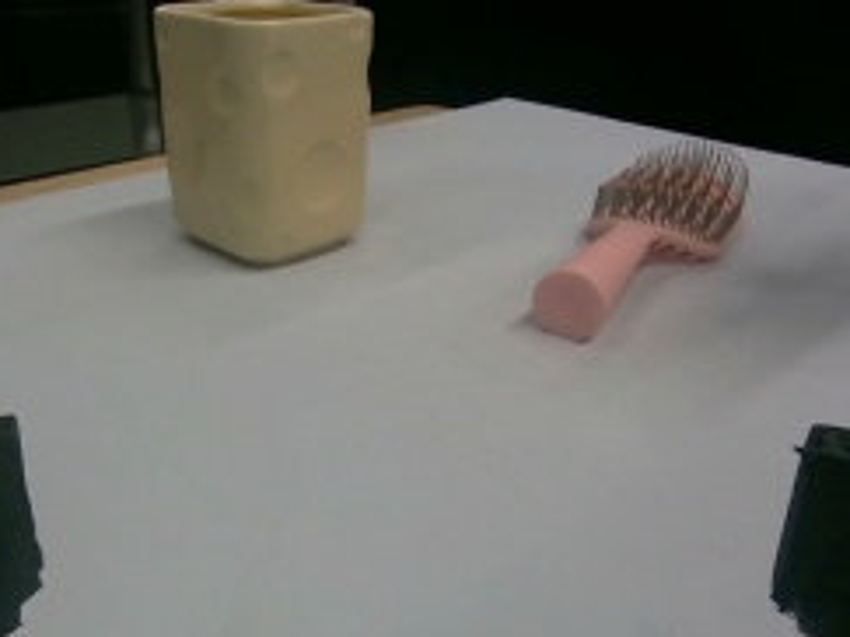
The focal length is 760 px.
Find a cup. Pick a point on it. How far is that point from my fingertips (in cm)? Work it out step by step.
Where the fingertips would meet: at (396, 471), depth ≈ 11.4 cm
Cup: at (264, 61), depth ≈ 31.9 cm
Forward = object depth − fingertip depth = 31.9 − 11.4 = 20.5 cm
Right of the fingertips ≈ -3.8 cm
Down from the fingertips ≈ -15.9 cm
Distance = √(forward² + right² + down²) = √(20.5² + (-3.8)² + (-15.9)²) = 26.2 cm
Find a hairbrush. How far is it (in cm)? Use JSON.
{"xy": [669, 204], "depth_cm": 38.8}
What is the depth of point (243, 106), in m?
0.329
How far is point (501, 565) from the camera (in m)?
0.210
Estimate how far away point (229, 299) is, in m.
0.347
